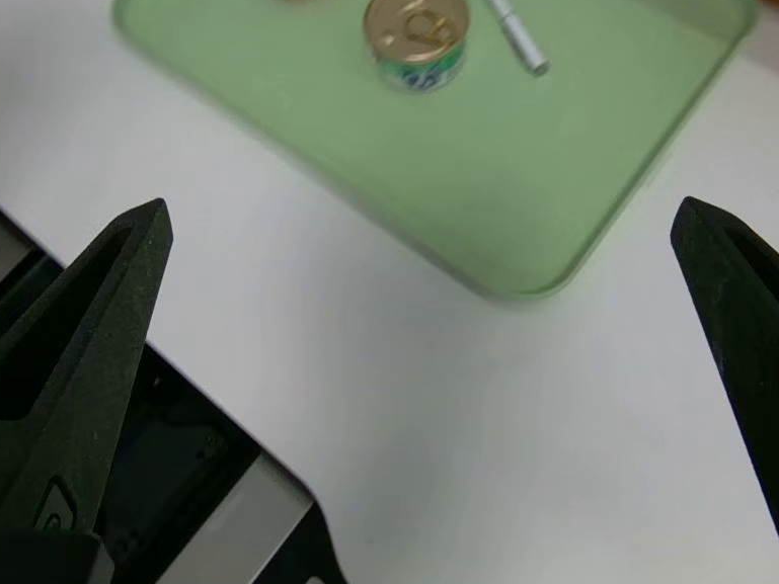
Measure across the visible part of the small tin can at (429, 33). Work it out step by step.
Real size ≈ 6.2 cm
Edges: (365, 33), (465, 33)
Size in pixels = 465 - 365 = 100 px
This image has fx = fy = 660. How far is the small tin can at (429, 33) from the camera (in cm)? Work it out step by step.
Distance = focal length * real size / size in pixels = 660 * 6.2 / 100 = 40.9 cm
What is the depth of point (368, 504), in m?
0.343
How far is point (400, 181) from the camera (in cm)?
40.6
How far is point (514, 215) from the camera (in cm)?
38.9
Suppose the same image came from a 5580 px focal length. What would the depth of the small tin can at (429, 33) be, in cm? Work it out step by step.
Distance = focal length * real size / size in pixels = 5580 * 6.2 / 100 = 346.0 cm
